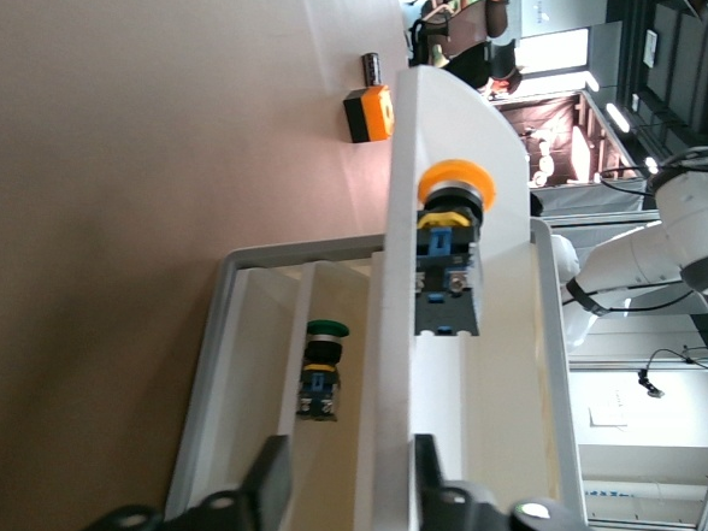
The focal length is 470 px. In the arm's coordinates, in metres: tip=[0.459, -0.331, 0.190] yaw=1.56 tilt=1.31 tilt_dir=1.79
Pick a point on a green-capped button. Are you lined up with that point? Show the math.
Green-capped button: pixel (320, 369)
Where the gripper would land if it went straight down: left of the picture
Error right in the picture: about 0.178 m
Error up in the picture: about 0.024 m
Picture right, in the arm's axes = (cos(yaw), sin(yaw)) = (cos(1.56), sin(1.56)) = (0.011, 1.000)
Picture up, in the arm's axes = (-sin(yaw), cos(yaw)) = (-1.000, 0.011)
Move = error right * picture right + error up * picture up = 0.178 * (0.011, 1.000) + 0.024 * (-1.000, 0.011) = (-0.022, 0.178) m
Goal = tip + move = (0.459, -0.331) + (-0.022, 0.178) = (0.437, -0.153) m
Length of the move = sqrt((-0.022)^2 + 0.178^2) = 0.179 m
Lined up (within 0.02 m)? 0.179 >= 0.02, so no
